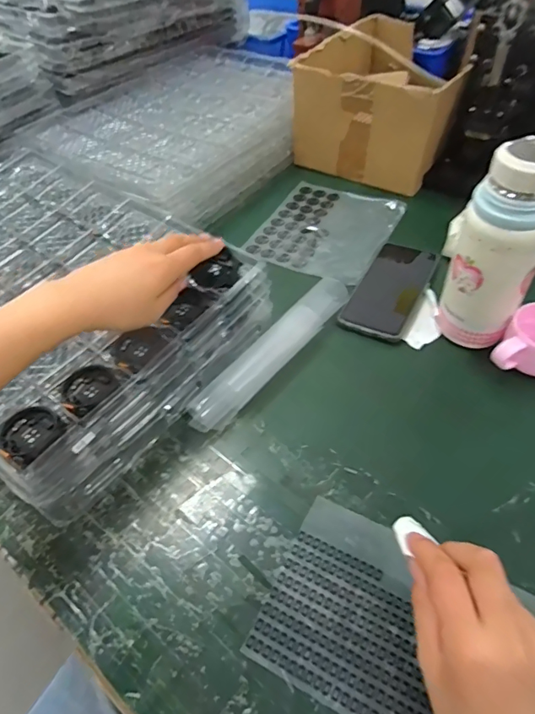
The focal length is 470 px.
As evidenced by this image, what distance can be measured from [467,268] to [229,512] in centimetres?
31.1

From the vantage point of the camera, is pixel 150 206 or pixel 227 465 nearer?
pixel 227 465

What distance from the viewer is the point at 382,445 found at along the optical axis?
1.621 ft

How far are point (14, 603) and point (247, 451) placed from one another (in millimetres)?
953

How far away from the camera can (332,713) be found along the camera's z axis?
1.014 ft

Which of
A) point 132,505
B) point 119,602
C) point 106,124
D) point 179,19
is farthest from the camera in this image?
point 179,19

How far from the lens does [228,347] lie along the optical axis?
0.49 metres

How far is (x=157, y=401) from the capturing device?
43.0 centimetres

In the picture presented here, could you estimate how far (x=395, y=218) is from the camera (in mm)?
667

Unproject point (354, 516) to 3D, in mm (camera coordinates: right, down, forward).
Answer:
(73, 133, 392)

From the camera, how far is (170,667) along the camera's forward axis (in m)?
0.33

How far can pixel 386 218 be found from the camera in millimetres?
666

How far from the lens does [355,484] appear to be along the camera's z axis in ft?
1.35

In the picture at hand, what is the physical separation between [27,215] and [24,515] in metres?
0.39

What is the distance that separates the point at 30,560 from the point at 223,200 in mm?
507

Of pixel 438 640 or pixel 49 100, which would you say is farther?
pixel 49 100

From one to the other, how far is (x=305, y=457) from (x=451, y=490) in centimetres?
14.4

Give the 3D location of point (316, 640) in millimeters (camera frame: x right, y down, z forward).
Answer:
(35, 203, 336)

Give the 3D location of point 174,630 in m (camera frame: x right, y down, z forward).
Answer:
(-0.069, 0.201, 0.346)

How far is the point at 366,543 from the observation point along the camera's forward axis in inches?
14.87

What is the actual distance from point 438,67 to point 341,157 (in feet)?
0.96

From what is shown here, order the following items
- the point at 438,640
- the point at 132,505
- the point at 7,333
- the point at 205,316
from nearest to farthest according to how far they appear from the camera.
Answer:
the point at 438,640, the point at 7,333, the point at 132,505, the point at 205,316

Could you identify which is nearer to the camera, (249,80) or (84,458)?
(84,458)
